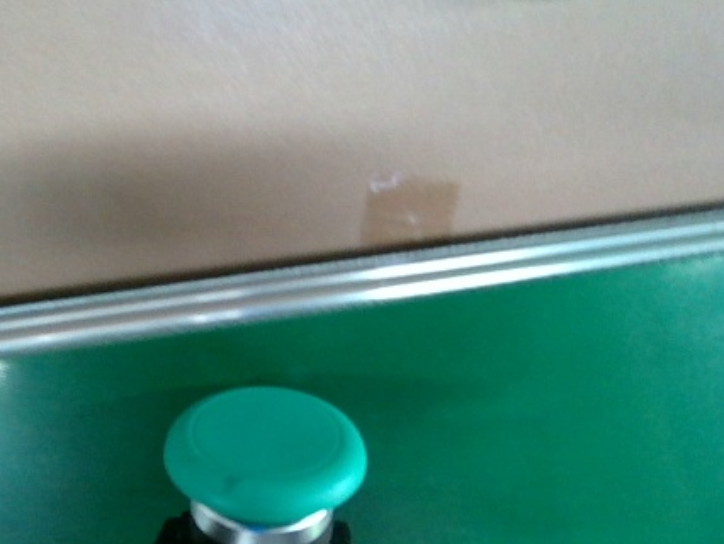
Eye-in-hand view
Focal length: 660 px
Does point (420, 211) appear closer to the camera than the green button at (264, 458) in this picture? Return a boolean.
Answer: false
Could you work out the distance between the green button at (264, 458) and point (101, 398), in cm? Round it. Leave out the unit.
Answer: 4
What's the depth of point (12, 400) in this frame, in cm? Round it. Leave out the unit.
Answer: 14
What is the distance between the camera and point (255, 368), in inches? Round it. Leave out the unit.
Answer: 6
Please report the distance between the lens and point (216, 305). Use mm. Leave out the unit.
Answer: 147
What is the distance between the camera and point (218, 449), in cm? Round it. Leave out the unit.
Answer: 12
